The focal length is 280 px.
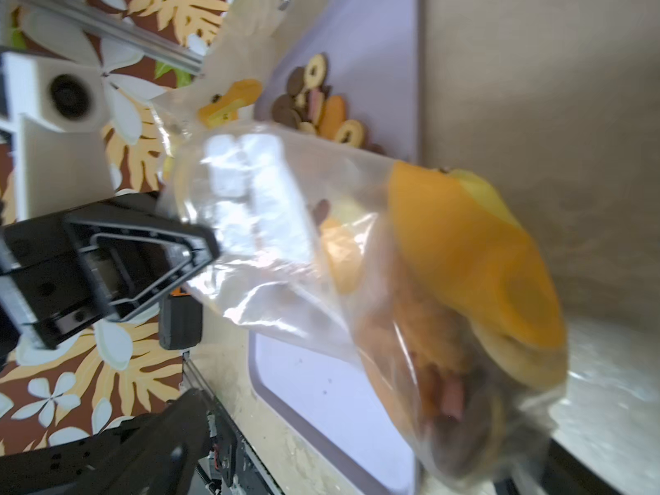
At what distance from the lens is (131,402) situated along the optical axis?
68.8cm

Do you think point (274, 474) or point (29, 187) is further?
point (274, 474)

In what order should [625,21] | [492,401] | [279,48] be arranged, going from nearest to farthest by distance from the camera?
[492,401]
[625,21]
[279,48]

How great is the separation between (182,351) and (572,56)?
2.883 feet

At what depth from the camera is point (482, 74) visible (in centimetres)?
15.7

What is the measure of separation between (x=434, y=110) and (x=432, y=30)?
0.169 feet

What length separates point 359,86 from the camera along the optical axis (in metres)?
0.23

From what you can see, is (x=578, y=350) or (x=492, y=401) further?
(x=578, y=350)

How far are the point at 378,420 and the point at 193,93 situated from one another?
338 millimetres

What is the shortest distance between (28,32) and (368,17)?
2.531 ft

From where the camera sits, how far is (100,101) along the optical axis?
0.16m

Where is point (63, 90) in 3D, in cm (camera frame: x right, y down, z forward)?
(-13.9, -7.6, 15.0)

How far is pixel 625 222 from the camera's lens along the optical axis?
110mm

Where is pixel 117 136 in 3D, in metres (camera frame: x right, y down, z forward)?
(-0.503, -0.245, 0.674)

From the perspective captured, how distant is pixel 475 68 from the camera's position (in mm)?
161

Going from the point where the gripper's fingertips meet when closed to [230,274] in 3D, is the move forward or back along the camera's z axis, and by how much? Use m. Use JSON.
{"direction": "forward", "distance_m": 0.065}

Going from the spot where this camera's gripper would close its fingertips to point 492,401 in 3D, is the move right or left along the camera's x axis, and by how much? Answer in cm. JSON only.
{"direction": "right", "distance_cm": 3.8}

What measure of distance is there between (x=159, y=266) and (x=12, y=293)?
0.06 metres

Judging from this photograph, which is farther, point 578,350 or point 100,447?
point 100,447

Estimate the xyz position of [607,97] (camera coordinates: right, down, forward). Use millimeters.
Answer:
(120, -60, 115)

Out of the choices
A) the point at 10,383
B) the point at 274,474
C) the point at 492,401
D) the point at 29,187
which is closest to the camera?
the point at 492,401

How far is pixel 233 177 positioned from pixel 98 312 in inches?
4.91

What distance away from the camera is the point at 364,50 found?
0.23m

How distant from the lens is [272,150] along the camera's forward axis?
12.5 centimetres

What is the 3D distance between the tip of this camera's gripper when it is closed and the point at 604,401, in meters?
0.12

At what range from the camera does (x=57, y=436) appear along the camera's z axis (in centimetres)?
60.8

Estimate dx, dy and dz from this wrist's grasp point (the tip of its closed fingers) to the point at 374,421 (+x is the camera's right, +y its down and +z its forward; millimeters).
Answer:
(31, 74, 117)
